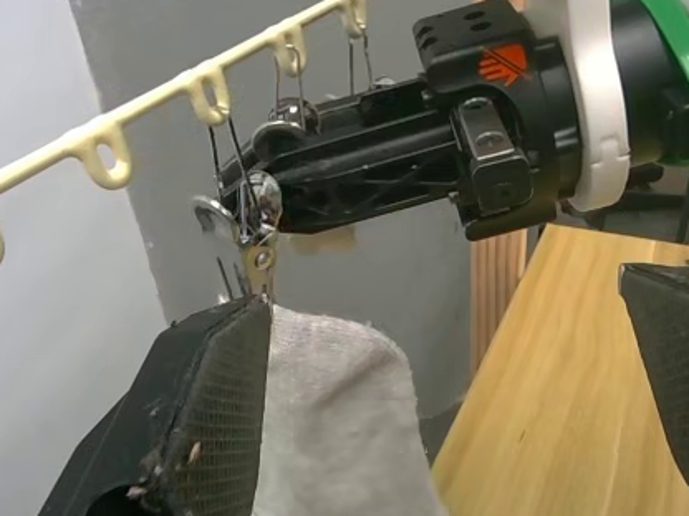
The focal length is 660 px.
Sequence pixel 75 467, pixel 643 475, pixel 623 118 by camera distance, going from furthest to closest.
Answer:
pixel 643 475, pixel 623 118, pixel 75 467

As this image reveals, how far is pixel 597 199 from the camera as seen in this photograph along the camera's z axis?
17.3cm

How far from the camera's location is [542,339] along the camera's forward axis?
463 millimetres

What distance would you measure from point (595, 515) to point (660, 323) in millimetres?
298

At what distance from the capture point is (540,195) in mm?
174

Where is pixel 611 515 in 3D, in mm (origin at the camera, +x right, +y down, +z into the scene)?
(147, 141, 342)

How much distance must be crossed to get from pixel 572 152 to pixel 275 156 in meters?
0.079

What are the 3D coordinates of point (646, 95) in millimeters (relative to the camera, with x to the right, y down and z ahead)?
(79, -43, 163)

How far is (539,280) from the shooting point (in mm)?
525

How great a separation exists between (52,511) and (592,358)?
0.432 metres

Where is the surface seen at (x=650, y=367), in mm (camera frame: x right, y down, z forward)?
(49, 17, 99)

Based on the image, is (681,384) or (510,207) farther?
(510,207)

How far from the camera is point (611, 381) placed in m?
0.424

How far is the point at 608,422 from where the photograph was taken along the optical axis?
39.4cm

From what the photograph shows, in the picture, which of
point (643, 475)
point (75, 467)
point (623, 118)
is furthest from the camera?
point (643, 475)

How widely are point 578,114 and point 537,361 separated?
310 mm

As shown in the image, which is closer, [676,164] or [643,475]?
[676,164]

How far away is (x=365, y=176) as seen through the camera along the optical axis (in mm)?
172

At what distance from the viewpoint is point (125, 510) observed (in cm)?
6.5

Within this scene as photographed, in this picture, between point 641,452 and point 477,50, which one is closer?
point 477,50

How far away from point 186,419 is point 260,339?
0.033 m

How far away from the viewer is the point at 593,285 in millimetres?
514

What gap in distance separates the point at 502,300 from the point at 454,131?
1.273ft
